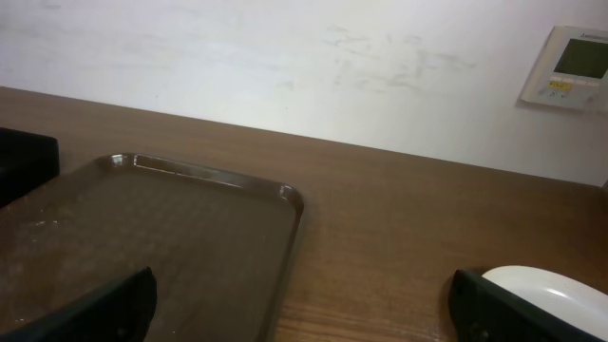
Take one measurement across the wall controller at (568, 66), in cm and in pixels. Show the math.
Real size ≈ 13.3 cm
Edges: (563, 106), (574, 27)
Apparent size = sqrt((574 - 563)^2 + (106 - 27)^2) = 80 px
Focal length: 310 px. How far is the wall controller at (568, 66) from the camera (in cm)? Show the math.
Distance = focal length * real size / apparent size = 310 * 13.3 / 80 = 51.5 cm
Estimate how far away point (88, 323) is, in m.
0.067
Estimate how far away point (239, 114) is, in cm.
62.8
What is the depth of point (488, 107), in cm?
57.1
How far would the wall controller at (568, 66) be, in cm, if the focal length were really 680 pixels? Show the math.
Distance = focal length * real size / apparent size = 680 * 13.3 / 80 = 113.0 cm
